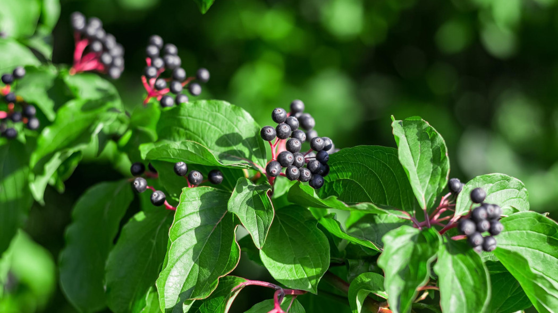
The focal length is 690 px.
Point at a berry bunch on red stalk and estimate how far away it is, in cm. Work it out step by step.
Position in the image: (170, 75)
Edges: (149, 39), (186, 102)
Apparent size = √((186 - 149)² + (102 - 39)²) = 73 px
Actual size ≈ 3.9 cm
Depth = focal length × actual size / apparent size = 690 × 3.9 / 73 = 36.9 cm
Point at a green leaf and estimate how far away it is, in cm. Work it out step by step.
Position in the image: (198, 247)
Edges: (180, 305), (216, 189)
Apparent size = √((216 - 180)² + (305 - 189)²) = 121 px
Actual size ≈ 4.9 cm
Depth = focal length × actual size / apparent size = 690 × 4.9 / 121 = 27.9 cm
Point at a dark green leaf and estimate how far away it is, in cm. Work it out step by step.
Position in the image: (92, 243)
Edges: (75, 305), (109, 183)
Apparent size = √((109 - 75)² + (305 - 183)²) = 127 px
Actual size ≈ 6.5 cm
Depth = focal length × actual size / apparent size = 690 × 6.5 / 127 = 35.3 cm
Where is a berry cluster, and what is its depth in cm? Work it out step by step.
Position in the image: (296, 145)
Edges: (279, 107), (314, 188)
Apparent size = √((314 - 279)² + (188 - 107)²) = 88 px
Actual size ≈ 3.8 cm
Depth = focal length × actual size / apparent size = 690 × 3.8 / 88 = 29.8 cm
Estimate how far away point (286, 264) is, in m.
0.278
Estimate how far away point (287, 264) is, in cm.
27.8
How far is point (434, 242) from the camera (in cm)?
25.3
